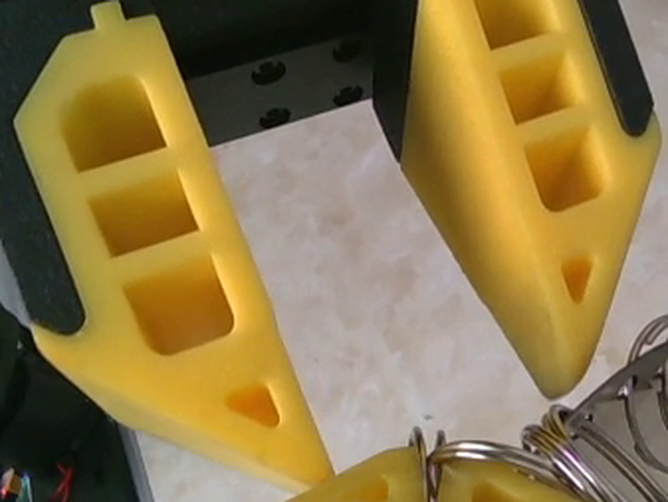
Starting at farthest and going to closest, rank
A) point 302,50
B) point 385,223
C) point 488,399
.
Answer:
point 385,223, point 488,399, point 302,50

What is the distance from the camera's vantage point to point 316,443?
97 millimetres

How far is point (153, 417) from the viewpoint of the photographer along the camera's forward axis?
0.322 ft

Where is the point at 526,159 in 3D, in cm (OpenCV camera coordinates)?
(2.6, -1.2, 10.3)

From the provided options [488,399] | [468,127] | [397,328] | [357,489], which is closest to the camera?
[357,489]

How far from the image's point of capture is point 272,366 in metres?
0.097

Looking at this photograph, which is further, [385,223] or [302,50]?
[385,223]

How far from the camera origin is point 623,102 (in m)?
0.105

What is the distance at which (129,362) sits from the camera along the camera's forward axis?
0.312ft

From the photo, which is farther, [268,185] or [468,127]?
[268,185]

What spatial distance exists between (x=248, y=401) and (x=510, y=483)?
0.034 m

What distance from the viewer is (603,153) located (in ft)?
0.345

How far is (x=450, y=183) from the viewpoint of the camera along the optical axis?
0.417 feet

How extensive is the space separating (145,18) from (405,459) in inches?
2.49

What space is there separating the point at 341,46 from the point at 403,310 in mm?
338

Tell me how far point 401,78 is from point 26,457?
477mm

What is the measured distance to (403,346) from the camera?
0.466 m

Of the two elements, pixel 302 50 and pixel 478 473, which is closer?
pixel 478 473

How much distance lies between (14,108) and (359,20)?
2.77 inches

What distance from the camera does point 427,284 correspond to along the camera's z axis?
478 mm

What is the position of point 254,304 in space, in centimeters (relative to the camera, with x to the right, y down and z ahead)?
(-0.9, 0.6, 9.8)

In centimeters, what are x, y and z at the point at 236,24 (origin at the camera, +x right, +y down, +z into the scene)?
(-1.7, -4.0, 13.8)

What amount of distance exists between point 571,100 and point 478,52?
1.6 cm
